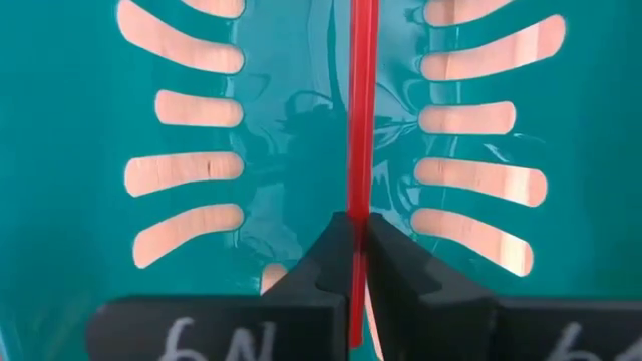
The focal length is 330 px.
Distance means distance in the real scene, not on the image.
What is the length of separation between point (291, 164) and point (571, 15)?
4.90 inches

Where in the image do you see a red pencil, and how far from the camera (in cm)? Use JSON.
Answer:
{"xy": [358, 100], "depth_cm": 9.2}

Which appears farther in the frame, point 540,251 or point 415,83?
point 415,83

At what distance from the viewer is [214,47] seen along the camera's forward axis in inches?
6.34

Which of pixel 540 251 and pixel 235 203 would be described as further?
pixel 235 203

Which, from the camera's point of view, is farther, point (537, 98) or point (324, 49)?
point (324, 49)

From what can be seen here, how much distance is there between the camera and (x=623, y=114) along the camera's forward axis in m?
0.087

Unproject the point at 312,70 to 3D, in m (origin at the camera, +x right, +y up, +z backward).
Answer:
(-0.003, 0.055, -0.165)

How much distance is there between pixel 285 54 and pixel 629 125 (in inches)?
5.35

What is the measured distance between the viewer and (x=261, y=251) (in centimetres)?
17.5

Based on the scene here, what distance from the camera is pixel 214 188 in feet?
0.550

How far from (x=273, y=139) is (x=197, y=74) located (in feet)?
0.156

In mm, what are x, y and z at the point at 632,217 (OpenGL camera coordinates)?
(81, -10, -84)

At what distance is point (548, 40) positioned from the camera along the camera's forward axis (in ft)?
0.367

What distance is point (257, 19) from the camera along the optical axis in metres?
0.162

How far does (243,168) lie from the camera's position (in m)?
0.170

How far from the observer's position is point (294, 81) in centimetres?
16.6
